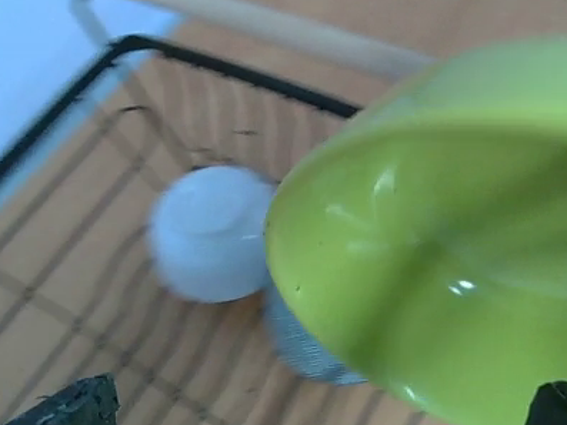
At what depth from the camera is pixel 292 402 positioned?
0.407 meters

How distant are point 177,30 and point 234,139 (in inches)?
7.13

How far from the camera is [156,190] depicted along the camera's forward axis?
0.534m

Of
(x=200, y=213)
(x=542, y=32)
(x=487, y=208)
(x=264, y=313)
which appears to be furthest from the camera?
(x=542, y=32)

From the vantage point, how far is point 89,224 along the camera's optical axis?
1.744 feet

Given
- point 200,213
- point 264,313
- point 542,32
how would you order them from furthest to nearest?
point 542,32, point 264,313, point 200,213

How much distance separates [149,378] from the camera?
1.450 ft

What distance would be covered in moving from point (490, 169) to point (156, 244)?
0.319 meters

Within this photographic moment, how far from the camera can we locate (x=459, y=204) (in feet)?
0.474

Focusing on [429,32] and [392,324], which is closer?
[392,324]

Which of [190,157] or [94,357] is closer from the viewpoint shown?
[94,357]

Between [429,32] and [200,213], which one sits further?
[429,32]

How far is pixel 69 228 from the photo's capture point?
0.534m

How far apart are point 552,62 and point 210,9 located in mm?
288

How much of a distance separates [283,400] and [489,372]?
278 millimetres

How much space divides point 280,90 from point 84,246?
26.4 cm

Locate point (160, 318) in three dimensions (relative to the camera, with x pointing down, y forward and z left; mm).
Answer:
(87, 465, 100)

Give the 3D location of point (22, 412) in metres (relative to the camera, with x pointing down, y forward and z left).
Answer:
(0.159, 0.452, 0.206)

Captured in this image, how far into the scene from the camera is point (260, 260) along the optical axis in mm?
404

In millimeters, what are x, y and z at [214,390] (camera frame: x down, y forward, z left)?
(134, 425, 51)

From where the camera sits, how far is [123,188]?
54.4cm

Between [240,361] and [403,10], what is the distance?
39.1cm

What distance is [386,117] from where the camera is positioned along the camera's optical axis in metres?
0.092
